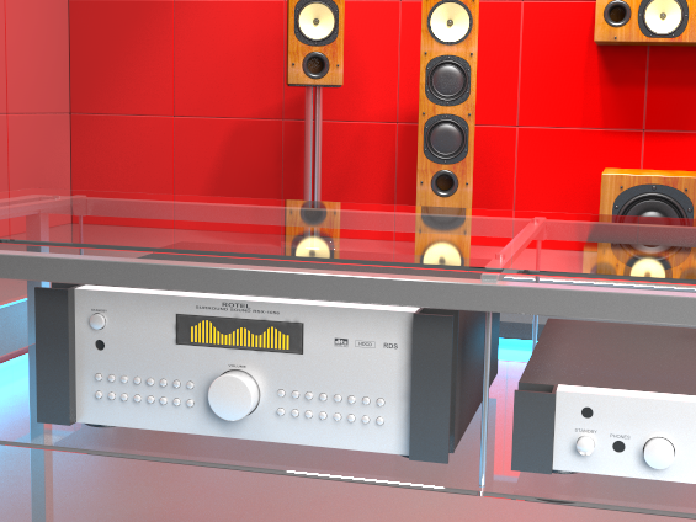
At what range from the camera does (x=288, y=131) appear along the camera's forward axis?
467cm

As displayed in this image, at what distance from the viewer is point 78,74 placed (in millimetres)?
4890

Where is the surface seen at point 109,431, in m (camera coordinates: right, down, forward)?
(-0.25, 0.18, 1.17)

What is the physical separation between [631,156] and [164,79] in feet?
6.62

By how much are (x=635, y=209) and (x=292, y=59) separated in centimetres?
135

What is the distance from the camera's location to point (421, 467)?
1069 millimetres

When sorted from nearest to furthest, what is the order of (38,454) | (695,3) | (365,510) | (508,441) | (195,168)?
(508,441)
(38,454)
(365,510)
(695,3)
(195,168)

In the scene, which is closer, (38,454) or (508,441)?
(508,441)

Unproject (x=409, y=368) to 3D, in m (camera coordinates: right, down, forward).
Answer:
(0.06, 0.10, 1.04)

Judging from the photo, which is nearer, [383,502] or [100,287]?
[100,287]

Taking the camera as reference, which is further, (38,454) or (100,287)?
(38,454)

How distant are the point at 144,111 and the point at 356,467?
13.0 feet

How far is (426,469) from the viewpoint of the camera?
106 cm

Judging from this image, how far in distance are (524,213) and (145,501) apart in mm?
1195

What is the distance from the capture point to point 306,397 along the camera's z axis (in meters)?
1.07

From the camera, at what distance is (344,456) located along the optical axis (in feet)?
3.60

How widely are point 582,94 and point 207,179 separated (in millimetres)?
1644

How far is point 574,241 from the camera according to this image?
116 centimetres

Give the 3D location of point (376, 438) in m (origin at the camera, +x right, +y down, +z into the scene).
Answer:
(0.03, 0.17, 1.06)

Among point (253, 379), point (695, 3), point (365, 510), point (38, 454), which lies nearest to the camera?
point (253, 379)

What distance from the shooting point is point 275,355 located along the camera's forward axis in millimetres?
1076

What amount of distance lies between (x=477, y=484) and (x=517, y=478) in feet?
0.15

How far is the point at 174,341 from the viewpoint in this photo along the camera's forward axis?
1.10 meters
